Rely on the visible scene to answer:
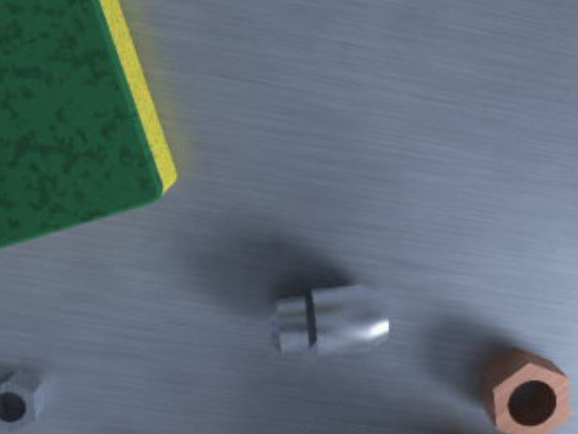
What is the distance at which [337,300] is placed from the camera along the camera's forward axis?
0.20 m

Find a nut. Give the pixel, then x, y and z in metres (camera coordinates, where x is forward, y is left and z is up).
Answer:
(4, 411), at (0.221, 0.094, -0.065)

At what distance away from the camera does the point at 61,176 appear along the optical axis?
0.18m

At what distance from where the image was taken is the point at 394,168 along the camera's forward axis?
0.696 ft

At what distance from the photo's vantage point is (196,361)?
22.4 centimetres

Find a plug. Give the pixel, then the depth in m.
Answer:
(330,320), 0.200 m

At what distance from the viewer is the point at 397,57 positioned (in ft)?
0.67

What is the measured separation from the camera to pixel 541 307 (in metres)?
0.22

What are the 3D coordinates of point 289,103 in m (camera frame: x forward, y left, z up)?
(0.207, 0.000, 0.037)

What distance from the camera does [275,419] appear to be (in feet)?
0.75

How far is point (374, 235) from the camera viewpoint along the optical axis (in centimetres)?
21.6
